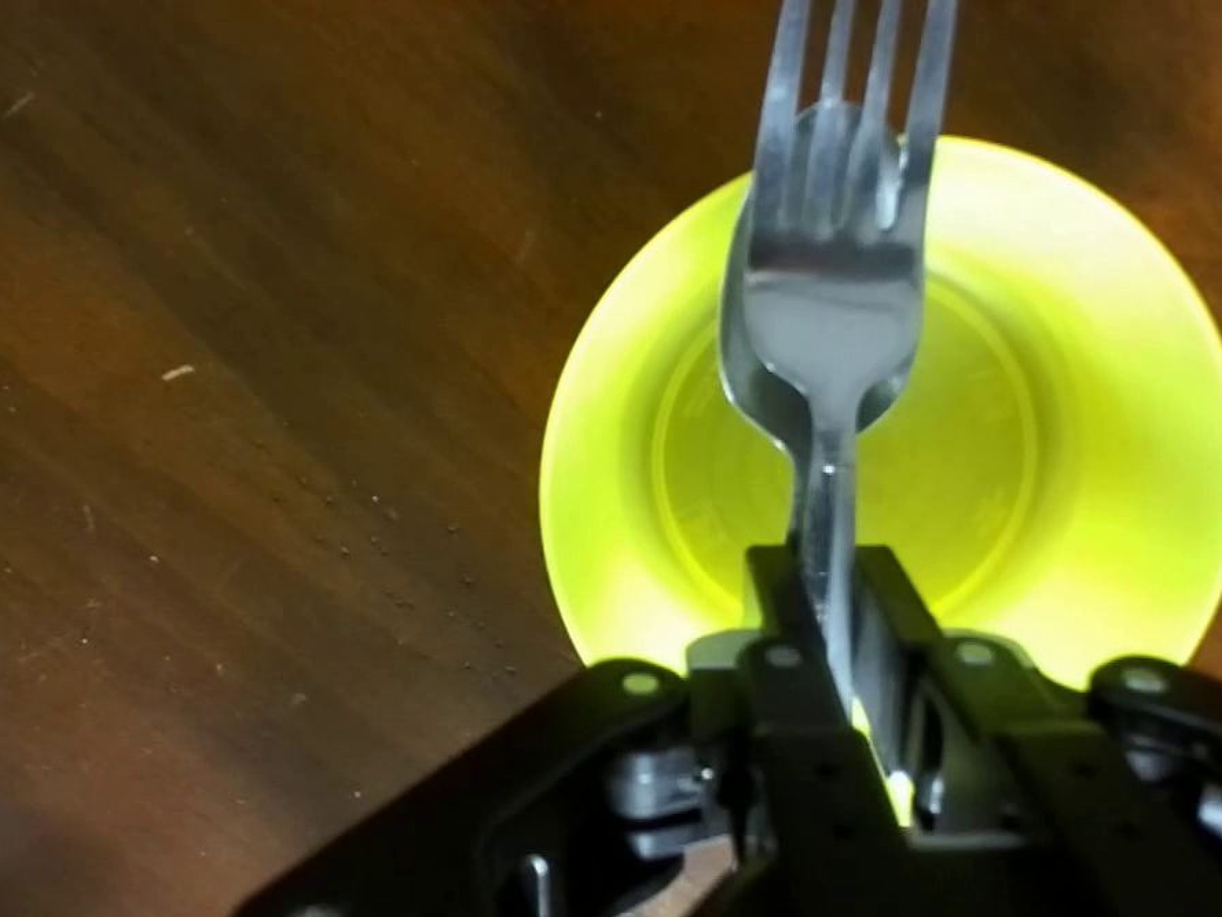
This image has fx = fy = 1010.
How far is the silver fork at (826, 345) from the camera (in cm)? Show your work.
Real size ≈ 2.6 cm
Edge pixels: (749, 337), (913, 355)
Size in the image = sqrt((913 - 749)^2 + (355 - 337)^2) = 165 px
Depth = focal length * real size / size in the image = 1010 * 2.6 / 165 = 15.9 cm
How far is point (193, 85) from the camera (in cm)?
20.6
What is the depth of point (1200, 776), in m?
0.111
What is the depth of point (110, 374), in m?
0.220
